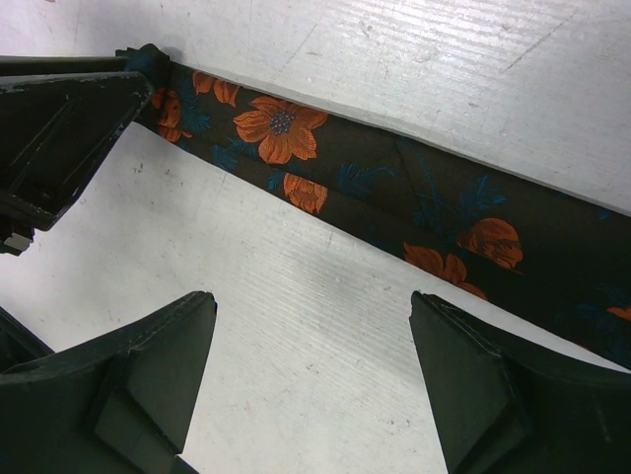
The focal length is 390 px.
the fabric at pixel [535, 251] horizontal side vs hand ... Right.
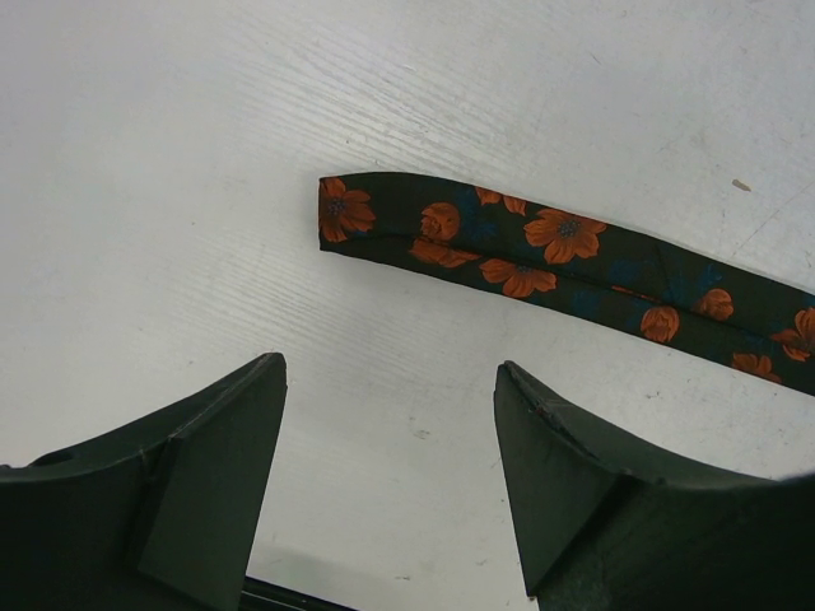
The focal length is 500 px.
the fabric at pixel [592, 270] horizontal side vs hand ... Right.
